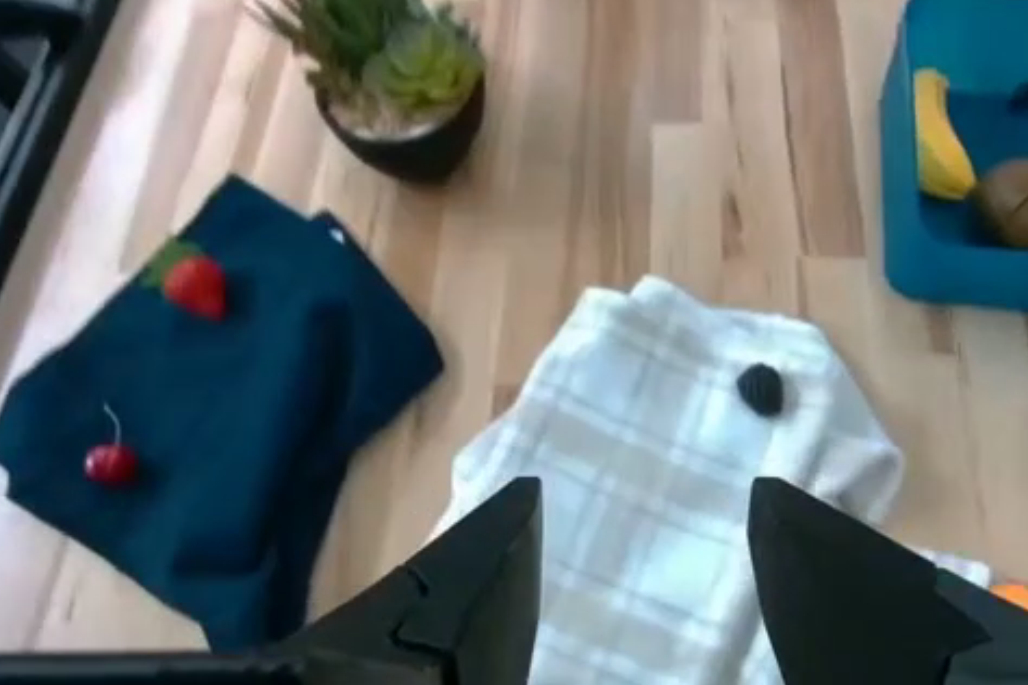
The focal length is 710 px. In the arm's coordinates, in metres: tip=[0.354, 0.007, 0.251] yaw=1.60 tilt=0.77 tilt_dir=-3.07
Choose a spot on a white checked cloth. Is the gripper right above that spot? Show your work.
White checked cloth: pixel (630, 428)
Going straight down, the gripper lands at: (638, 642)
Offset right in the picture: about -0.002 m
Offset up in the picture: about 0.105 m
Picture right, in the arm's axes = (cos(yaw), sin(yaw)) = (cos(1.60), sin(1.60)) = (-0.029, 1.000)
Picture up, in the arm's axes = (-sin(yaw), cos(yaw)) = (-1.000, -0.029)
Move = offset right * picture right + offset up * picture up = -0.002 * (-0.029, 1.000) + 0.105 * (-1.000, -0.029) = (-0.105, -0.005) m
Target = tip + move = (0.354, 0.007) + (-0.105, -0.005) = (0.249, 0.002) m
Length of the move = sqrt((-0.105)^2 + (-0.005)^2) = 0.105 m
Lined up (within 0.02 m)? 0.105 >= 0.02, so no
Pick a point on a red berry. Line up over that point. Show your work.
Red berry: pixel (191, 287)
Going straight down, the gripper lands at: (638, 642)
Offset right in the picture: about -0.251 m
Offset up in the picture: about 0.189 m
Picture right, in the arm's axes = (cos(yaw), sin(yaw)) = (cos(1.60), sin(1.60)) = (-0.029, 1.000)
Picture up, in the arm's axes = (-sin(yaw), cos(yaw)) = (-1.000, -0.029)
Move = offset right * picture right + offset up * picture up = -0.251 * (-0.029, 1.000) + 0.189 * (-1.000, -0.029) = (-0.182, -0.256) m
Target = tip + move = (0.354, 0.007) + (-0.182, -0.256) = (0.172, -0.249) m
Length of the move = sqrt((-0.182)^2 + (-0.256)^2) = 0.314 m
Lined up already (within 0.02 m)? 0.314 >= 0.02, so no
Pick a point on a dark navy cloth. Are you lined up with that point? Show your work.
Dark navy cloth: pixel (250, 397)
Going straight down, the gripper lands at: (638, 642)
Offset right in the picture: about -0.205 m
Offset up in the picture: about 0.122 m
Picture right, in the arm's axes = (cos(yaw), sin(yaw)) = (cos(1.60), sin(1.60)) = (-0.029, 1.000)
Picture up, in the arm's axes = (-sin(yaw), cos(yaw)) = (-1.000, -0.029)
Move = offset right * picture right + offset up * picture up = -0.205 * (-0.029, 1.000) + 0.122 * (-1.000, -0.029) = (-0.116, -0.209) m
Target = tip + move = (0.354, 0.007) + (-0.116, -0.209) = (0.238, -0.202) m
Length of the move = sqrt((-0.116)^2 + (-0.209)^2) = 0.239 m
Lined up (within 0.02 m)? 0.239 >= 0.02, so no
